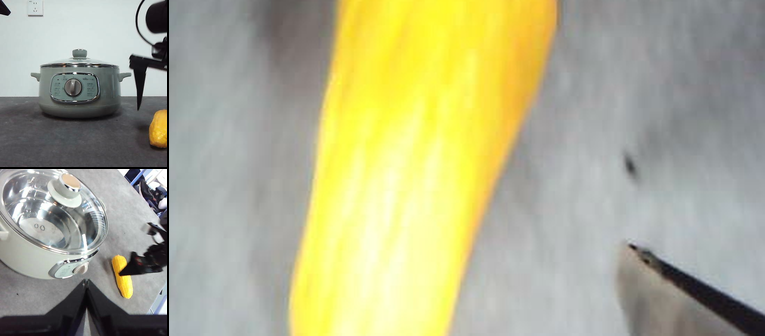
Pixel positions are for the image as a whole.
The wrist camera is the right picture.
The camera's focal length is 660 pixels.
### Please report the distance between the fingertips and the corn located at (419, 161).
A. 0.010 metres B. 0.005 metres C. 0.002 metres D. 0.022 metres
D.

